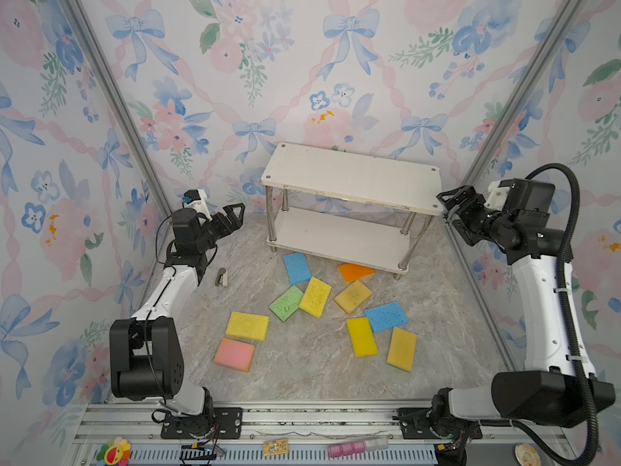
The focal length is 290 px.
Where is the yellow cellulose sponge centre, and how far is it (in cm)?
(314, 300), 95.7 cm
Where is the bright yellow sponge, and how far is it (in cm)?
(362, 331), 90.9 cm
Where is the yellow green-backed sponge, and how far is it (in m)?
(401, 355), 0.853 m
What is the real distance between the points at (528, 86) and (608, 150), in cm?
31.6
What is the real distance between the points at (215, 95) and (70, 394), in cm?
89.9
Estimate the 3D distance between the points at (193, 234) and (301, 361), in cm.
48.2
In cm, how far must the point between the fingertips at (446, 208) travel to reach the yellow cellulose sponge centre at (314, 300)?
47.2
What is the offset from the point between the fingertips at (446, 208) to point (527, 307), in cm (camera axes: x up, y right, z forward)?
-19.1, -1.3, -26.9
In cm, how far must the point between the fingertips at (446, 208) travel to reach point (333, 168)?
33.1
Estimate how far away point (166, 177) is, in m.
1.12
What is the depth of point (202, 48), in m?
0.80
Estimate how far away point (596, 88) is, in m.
0.67
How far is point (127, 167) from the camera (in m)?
0.98
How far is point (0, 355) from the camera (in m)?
0.54
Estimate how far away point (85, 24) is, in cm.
73.0
